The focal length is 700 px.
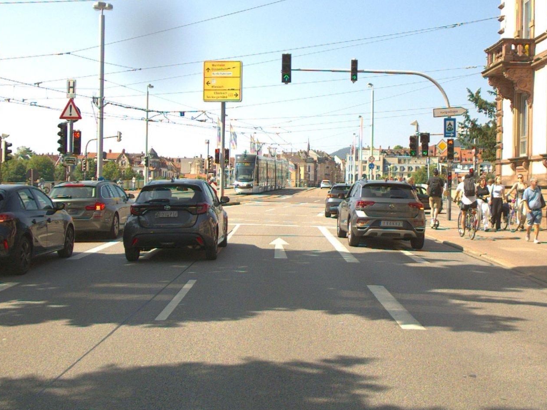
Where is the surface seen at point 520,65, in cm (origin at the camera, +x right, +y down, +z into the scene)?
(866, -467, 2437)

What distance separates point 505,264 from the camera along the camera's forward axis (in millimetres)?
13738

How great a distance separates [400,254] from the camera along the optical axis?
15158 millimetres

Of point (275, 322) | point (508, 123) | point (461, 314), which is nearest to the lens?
point (275, 322)

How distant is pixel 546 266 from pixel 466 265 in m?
1.48

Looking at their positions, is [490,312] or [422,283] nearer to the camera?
[490,312]

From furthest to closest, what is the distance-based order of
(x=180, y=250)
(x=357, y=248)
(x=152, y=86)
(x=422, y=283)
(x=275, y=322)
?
(x=152, y=86) → (x=357, y=248) → (x=180, y=250) → (x=422, y=283) → (x=275, y=322)

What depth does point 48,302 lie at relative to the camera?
29.4 ft

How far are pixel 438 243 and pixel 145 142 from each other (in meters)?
56.8

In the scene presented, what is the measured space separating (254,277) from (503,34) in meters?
21.0

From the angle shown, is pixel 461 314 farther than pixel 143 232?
No

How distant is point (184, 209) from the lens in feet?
40.9

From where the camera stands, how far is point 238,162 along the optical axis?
65.9 meters

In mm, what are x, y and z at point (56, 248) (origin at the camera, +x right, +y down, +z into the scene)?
(-4109, 782, 13330)

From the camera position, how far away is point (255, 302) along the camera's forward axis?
28.5ft

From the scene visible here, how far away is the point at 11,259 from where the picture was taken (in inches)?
441

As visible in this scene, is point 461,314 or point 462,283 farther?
point 462,283

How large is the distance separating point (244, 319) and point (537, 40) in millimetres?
20099

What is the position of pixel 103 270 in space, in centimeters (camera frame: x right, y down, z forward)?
(-286, 106, 1187)

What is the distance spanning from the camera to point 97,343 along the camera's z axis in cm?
671

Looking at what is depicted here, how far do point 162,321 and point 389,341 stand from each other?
2460mm

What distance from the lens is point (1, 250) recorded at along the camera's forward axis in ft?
36.7

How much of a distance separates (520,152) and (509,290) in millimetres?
16996
